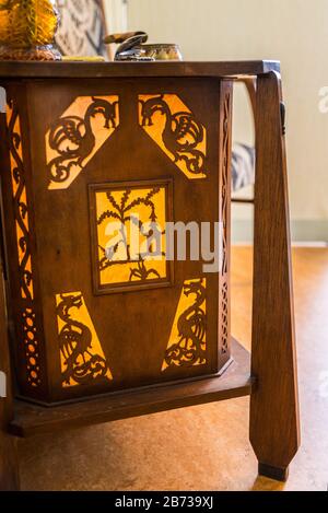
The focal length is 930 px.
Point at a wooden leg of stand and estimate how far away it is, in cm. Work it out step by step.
Location: (273, 295)
Endpoints: (270, 76), (277, 479)
Span in pixels = sqrt((277 - 270)^2 + (479 - 76)^2) = 403 px
Real span ≈ 62.2 cm
Depth = focal length * real span / span in pixels = 930 * 62.2 / 403 = 143.5 cm
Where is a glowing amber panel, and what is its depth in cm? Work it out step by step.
Location: (20, 202)
Endpoints: (11, 104), (28, 299)
Span in pixels = sqrt((28 - 11)^2 + (299 - 104)^2) = 196 px
Real span ≈ 28.3 cm
Depth = focal length * real span / span in pixels = 930 * 28.3 / 196 = 134.3 cm
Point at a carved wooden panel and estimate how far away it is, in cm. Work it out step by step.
Location: (22, 252)
Endpoints: (11, 101), (35, 387)
Span in pixels = sqrt((35 - 11)^2 + (387 - 101)^2) = 287 px
Real span ≈ 42.6 cm
Depth = focal length * real span / span in pixels = 930 * 42.6 / 287 = 138.0 cm
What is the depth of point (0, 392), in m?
1.357
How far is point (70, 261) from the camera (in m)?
1.374
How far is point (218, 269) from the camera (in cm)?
146.3
